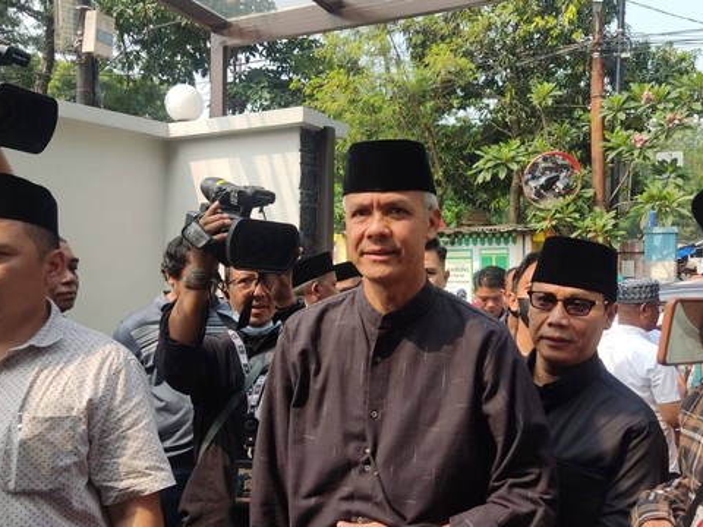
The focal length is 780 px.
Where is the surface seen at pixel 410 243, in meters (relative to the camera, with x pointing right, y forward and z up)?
(0.17, 2.20, 0.06)

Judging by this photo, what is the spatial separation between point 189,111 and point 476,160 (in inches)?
439

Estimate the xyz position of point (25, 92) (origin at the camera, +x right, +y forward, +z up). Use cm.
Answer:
(-103, 253, 54)

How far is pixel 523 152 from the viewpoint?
46.6ft

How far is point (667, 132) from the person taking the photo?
489 inches

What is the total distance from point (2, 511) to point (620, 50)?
1468cm

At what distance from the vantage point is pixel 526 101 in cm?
1628

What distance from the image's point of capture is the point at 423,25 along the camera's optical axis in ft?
55.9

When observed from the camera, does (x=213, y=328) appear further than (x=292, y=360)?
Yes

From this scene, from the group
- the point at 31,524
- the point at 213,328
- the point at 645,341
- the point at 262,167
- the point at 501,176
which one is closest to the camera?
the point at 31,524

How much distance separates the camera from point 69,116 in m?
6.01

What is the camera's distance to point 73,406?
215cm

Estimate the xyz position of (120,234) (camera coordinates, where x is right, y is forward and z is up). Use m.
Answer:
(-1.89, 6.53, 0.23)

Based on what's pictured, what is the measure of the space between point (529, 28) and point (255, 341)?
13708 millimetres

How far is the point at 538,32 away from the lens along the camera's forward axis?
1576cm

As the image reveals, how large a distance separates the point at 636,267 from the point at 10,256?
1586 centimetres

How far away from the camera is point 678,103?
12549 millimetres

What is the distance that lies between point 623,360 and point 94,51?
220 inches

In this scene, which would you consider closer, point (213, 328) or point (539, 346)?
point (539, 346)

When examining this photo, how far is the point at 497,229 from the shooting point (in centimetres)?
1484

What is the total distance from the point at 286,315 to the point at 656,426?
1.64 meters

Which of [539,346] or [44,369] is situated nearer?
[44,369]

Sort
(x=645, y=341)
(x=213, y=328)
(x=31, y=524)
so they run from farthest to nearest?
(x=645, y=341)
(x=213, y=328)
(x=31, y=524)
